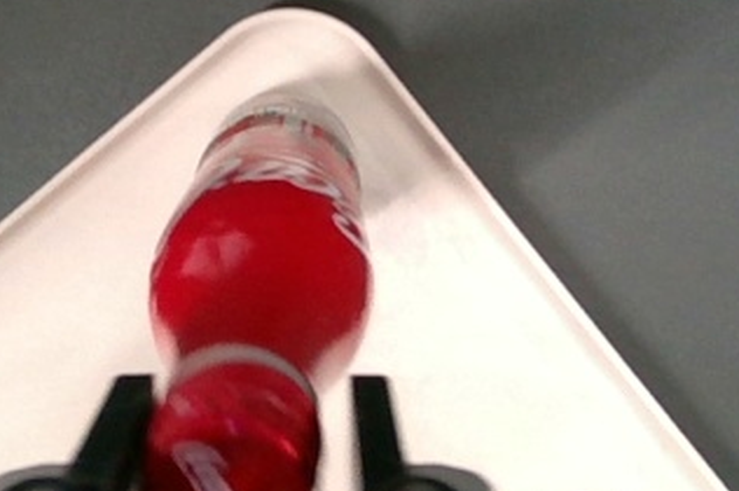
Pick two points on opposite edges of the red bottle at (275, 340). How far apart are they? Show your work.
True span ≈ 3.8 cm
Opposite edges: (155, 337), (356, 343)
Apparent span = √((356 - 155)² + (343 - 337)²) = 201 px
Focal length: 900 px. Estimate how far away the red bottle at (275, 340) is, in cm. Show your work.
Depth = focal length × true span / apparent span = 900 × 3.8 / 201 = 17.0 cm
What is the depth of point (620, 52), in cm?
28.9
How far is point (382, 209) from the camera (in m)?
0.302
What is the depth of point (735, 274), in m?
0.297
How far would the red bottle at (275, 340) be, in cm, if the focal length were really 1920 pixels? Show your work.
Depth = focal length × true span / apparent span = 1920 × 3.8 / 201 = 36.3 cm
